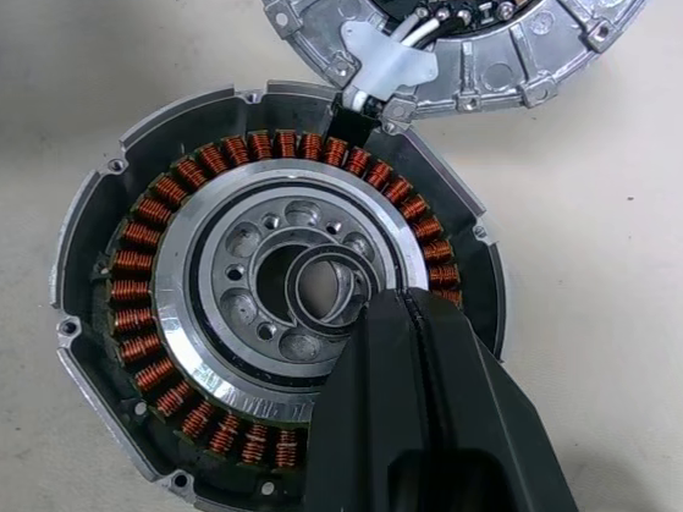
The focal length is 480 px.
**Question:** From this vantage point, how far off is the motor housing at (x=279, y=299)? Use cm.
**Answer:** 10.5 cm

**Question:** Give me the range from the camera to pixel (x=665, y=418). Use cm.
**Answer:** 14.4 cm

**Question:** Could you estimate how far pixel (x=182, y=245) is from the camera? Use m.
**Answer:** 0.102 m

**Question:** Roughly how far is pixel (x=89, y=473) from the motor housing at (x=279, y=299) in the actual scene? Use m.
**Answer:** 0.055 m

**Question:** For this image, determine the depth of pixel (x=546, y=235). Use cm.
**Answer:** 15.6 cm

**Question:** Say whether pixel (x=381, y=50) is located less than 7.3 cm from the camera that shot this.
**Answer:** no

